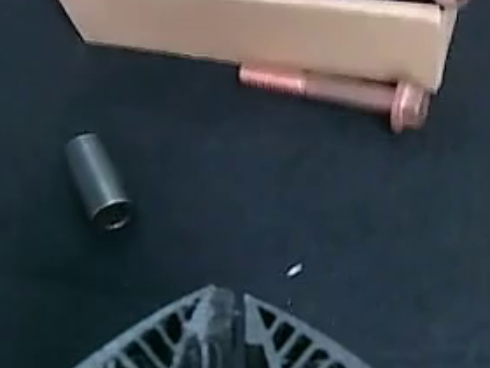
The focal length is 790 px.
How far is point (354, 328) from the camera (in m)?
0.252
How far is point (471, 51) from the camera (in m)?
0.305
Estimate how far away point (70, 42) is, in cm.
33.5
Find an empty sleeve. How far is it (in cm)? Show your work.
Location: (102, 179)
Opposite edges: (76, 138), (117, 229)
Size in the image = √((117 − 76)² + (229 − 138)²) = 100 px
Real size ≈ 3.6 cm
Distance = focal length × real size ÷ size in the image = 790 × 3.6 ÷ 100 = 28.4 cm
